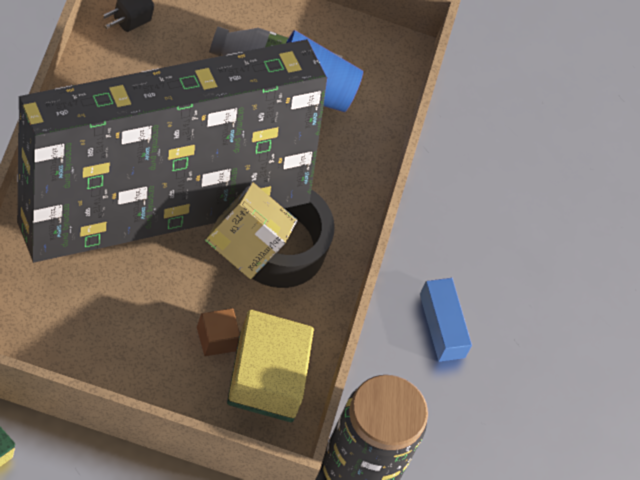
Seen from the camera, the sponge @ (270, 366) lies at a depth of 2.49 metres.
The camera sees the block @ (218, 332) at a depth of 2.56 metres.
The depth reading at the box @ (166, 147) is 2.48 metres.
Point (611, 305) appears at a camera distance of 2.71 metres.
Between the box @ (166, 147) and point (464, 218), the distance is 0.40 metres.
